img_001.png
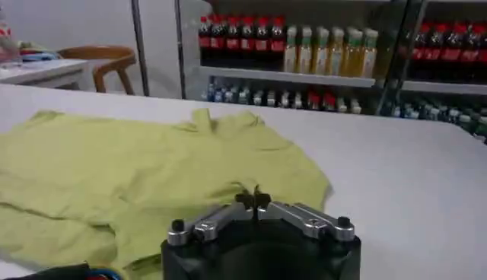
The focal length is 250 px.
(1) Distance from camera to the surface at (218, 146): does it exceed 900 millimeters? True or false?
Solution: False
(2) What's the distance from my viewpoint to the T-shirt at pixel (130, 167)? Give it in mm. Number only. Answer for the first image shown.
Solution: 342
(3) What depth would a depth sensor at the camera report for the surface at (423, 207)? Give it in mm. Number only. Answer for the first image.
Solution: 286
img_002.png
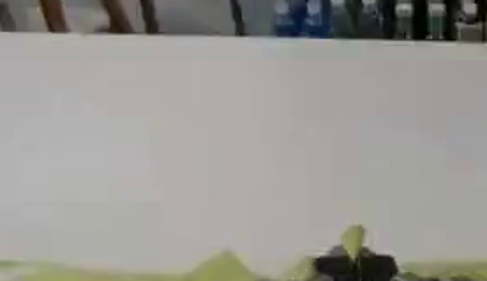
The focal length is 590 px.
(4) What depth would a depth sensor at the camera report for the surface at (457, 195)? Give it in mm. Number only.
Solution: 363
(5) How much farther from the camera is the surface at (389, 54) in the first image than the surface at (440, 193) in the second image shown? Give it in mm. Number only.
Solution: 685
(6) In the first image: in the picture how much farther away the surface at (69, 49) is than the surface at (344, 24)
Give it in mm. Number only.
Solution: 297
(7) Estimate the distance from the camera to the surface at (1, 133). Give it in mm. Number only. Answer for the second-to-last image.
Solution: 421
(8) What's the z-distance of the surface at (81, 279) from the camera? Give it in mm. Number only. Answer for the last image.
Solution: 350
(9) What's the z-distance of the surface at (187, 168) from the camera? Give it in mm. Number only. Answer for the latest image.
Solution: 439
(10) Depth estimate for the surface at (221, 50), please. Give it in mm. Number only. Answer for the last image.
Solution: 621
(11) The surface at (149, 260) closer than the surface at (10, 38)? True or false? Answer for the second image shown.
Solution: True
